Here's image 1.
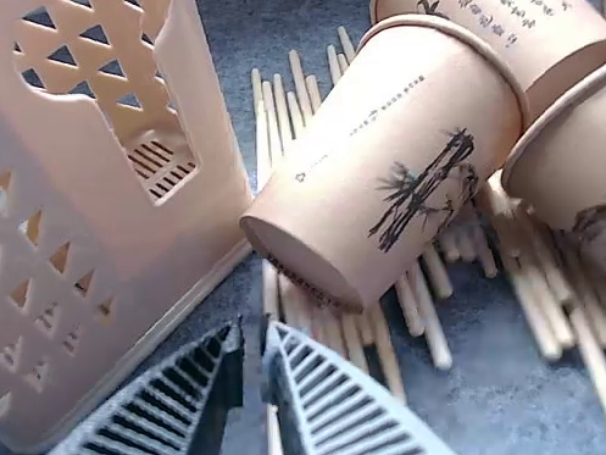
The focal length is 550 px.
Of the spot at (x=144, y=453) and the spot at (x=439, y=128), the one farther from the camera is the spot at (x=439, y=128).
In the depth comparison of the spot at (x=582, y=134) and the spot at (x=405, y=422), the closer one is the spot at (x=405, y=422).
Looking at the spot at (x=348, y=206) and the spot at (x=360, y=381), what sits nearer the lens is the spot at (x=360, y=381).
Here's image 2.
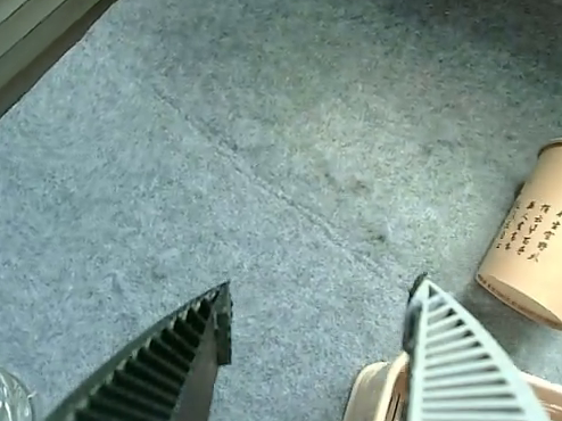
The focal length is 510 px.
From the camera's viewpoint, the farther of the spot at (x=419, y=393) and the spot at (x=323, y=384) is the spot at (x=323, y=384).
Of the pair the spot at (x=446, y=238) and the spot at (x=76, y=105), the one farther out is the spot at (x=76, y=105).
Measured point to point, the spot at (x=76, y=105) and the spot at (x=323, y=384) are 27 cm apart.
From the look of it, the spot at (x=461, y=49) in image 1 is 18 cm from the camera.
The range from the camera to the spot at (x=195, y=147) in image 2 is 37 cm.
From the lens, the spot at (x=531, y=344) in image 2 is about 31 cm away.
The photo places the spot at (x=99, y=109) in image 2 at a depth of 39 cm.
